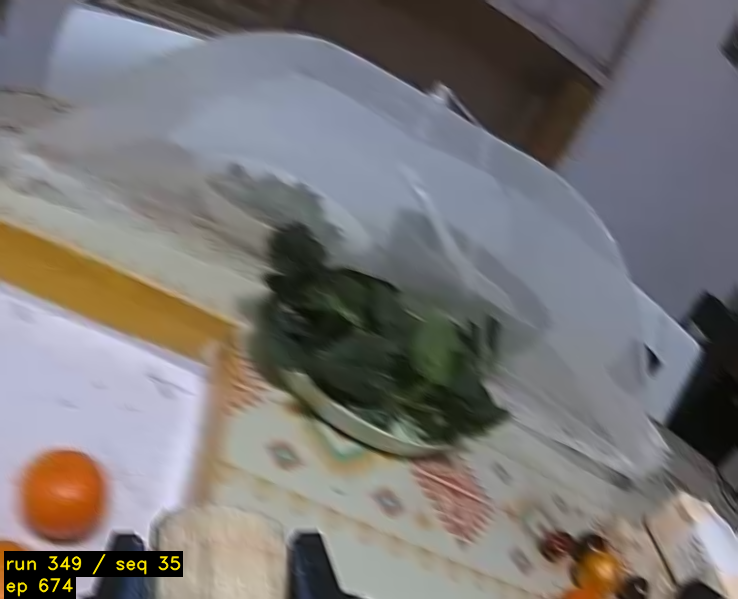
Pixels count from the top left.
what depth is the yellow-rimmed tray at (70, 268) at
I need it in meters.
approx. 0.300 m
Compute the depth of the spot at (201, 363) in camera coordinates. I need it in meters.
approx. 0.329 m
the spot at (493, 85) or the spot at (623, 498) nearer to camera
the spot at (623, 498)
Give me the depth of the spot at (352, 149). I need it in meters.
approx. 0.582 m
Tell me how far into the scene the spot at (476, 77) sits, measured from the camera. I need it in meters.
approx. 1.511 m
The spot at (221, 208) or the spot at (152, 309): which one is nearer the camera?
the spot at (152, 309)
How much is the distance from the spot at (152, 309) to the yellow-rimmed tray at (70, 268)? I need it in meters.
approx. 0.052 m
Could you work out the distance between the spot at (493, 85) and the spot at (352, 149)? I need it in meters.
approx. 1.098 m
